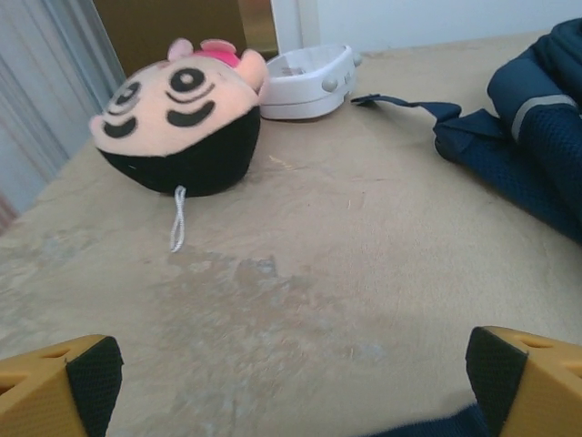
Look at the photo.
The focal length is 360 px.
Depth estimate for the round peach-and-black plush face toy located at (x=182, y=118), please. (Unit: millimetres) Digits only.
220

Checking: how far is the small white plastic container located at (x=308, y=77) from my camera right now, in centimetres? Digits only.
30.3

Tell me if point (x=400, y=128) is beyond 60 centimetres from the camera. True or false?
false

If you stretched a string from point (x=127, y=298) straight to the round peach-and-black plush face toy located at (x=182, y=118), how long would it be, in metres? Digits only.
0.114

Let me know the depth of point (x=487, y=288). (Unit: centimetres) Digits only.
18.2

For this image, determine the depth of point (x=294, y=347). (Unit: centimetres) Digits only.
17.4

